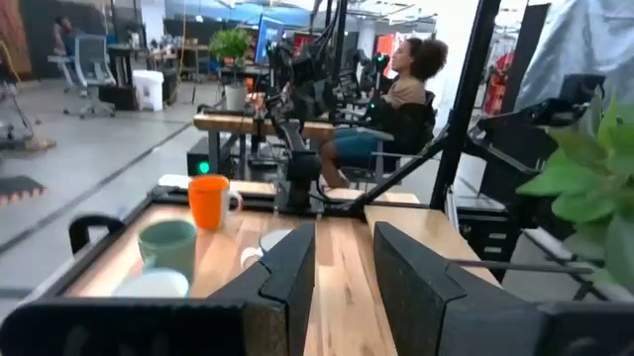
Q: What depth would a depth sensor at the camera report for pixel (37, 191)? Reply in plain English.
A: Around 2.467 metres.
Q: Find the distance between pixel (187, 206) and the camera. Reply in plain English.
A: It's about 0.806 metres away.
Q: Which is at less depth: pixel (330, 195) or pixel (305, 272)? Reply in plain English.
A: Pixel (305, 272) is nearer.
